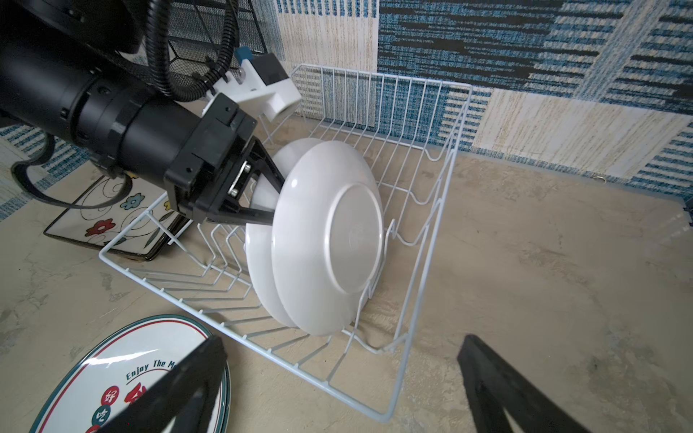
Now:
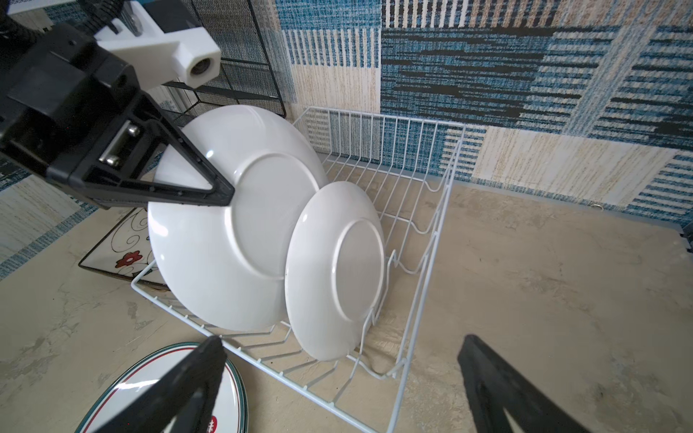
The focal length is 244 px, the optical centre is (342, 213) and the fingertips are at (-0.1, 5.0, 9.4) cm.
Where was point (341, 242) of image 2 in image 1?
[334, 206]
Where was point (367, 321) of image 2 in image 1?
[364, 294]
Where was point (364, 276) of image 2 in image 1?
[360, 247]
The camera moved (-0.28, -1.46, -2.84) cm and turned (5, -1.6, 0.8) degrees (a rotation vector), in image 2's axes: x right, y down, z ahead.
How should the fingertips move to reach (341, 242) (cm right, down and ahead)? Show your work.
In image 1: (334, 206)
Lens distortion: small, but non-square pixels can throw off triangulation
Estimated depth ≈ 25.6 cm
Right of the camera ≈ -0.1 cm
Down from the camera ≈ 2.8 cm
From the fingertips = (right, down, depth) - fingertips = (-0.1, 2.8, 25.6) - (-0.1, 5.0, 9.4) = (0.0, -2.2, 16.2) cm
Is that point where the fingertips would close? no
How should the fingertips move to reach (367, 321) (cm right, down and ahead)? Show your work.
In image 1: (364, 294)
Lens distortion: small
Without the rotation = (364, 294) rotated by (-5, 1.6, -0.8) degrees = (373, 318)
Shift in x = 373 - 367 = 6 px, too small to triangulate
Estimated depth ≈ 29.1 cm
Right of the camera ≈ 3.0 cm
Down from the camera ≈ 12.0 cm
From the fingertips = (right, down, depth) - fingertips = (3.0, 12.0, 29.1) - (-0.1, 5.0, 9.4) = (3.1, 7.0, 19.7) cm
Is that point where the fingertips would close? no
